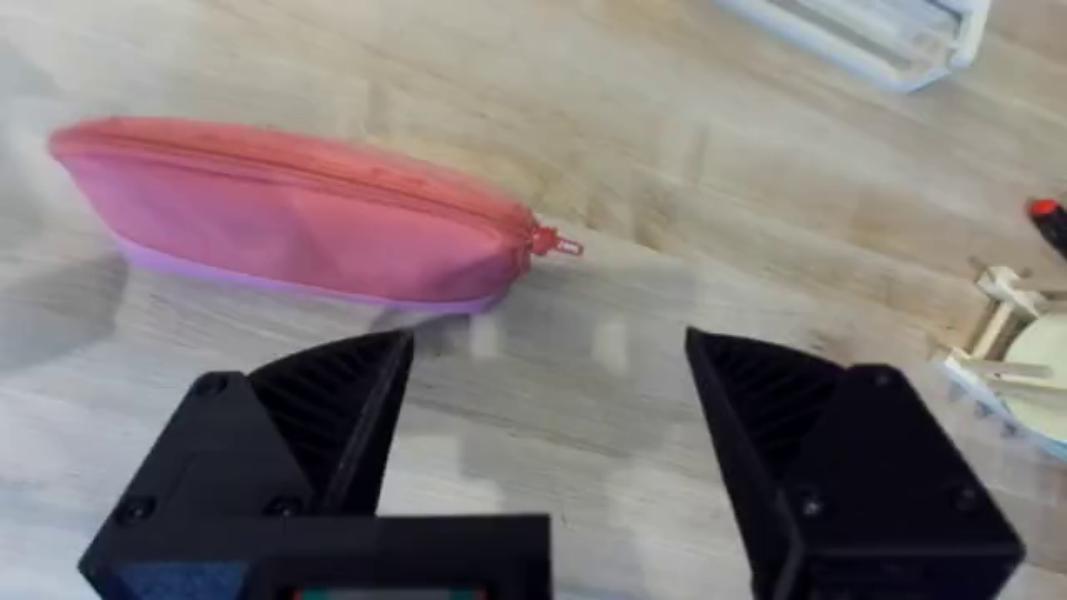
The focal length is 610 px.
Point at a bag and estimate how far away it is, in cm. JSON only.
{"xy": [250, 205], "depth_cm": 27.5}
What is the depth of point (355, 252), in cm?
29.3
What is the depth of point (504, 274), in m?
0.324
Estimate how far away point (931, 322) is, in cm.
43.2
